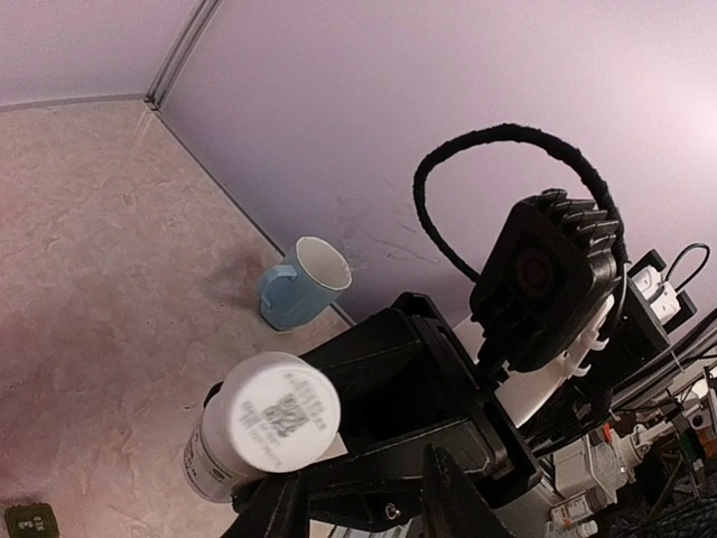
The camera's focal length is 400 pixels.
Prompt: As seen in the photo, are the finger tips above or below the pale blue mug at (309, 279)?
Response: Below.

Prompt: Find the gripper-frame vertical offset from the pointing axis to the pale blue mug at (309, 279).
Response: Down by 11.6 cm.

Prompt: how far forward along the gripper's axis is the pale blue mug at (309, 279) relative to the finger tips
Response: Approx. 32.7 cm.

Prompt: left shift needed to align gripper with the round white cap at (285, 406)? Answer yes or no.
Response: Yes.

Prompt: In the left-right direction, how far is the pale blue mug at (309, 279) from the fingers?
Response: Left by 5.5 cm.

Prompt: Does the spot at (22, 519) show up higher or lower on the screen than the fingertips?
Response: Lower.

